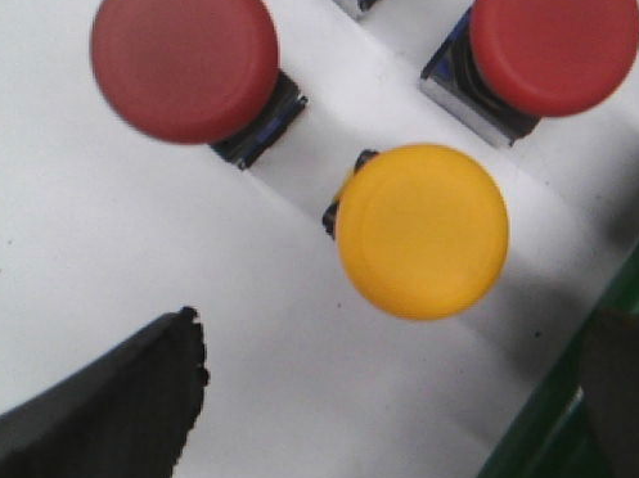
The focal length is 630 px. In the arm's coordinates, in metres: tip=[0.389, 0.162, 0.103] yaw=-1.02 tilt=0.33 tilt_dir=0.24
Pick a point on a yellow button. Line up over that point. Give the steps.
Yellow button: pixel (423, 231)
Where the gripper would land: (357, 295)
Gap right in the image ≈ 0.008 m
Gap up in the image ≈ 0.028 m
Image right, in the arm's axes = (cos(yaw), sin(yaw)) = (cos(-1.02), sin(-1.02)) = (0.523, -0.852)
Image up, in the arm's axes = (-sin(yaw), cos(yaw)) = (0.852, 0.523)
Move = gap right × image right + gap up × image up = 0.008 × (0.523, -0.852) + 0.028 × (0.852, 0.523) = (0.028, 0.008) m
Goal = tip + move = (0.389, 0.162) + (0.028, 0.008) = (0.417, 0.170) m
Distance to move = √(0.028² + 0.008²) = 0.029 m
Lined up already (within 0.02 m)? 0.029 ≥ 0.02, so no
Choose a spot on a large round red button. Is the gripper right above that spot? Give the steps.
Large round red button: pixel (183, 39)
Where the gripper would land: (357, 295)
Gap right in the image ≈ -0.044 m
Gap up in the image ≈ 0.067 m
Image right, in the arm's axes = (cos(yaw), sin(yaw)) = (cos(-1.02), sin(-1.02)) = (0.523, -0.852)
Image up, in the arm's axes = (-sin(yaw), cos(yaw)) = (0.852, 0.523)
Move = gap right × image right + gap up × image up = -0.044 × (0.523, -0.852) + 0.067 × (0.852, 0.523) = (0.034, 0.073) m
Goal = tip + move = (0.389, 0.162) + (0.034, 0.073) = (0.423, 0.235) m
Distance to move = √(0.034² + 0.073²) = 0.081 m
Lined up (within 0.02 m)? 0.081 ≥ 0.02, so no
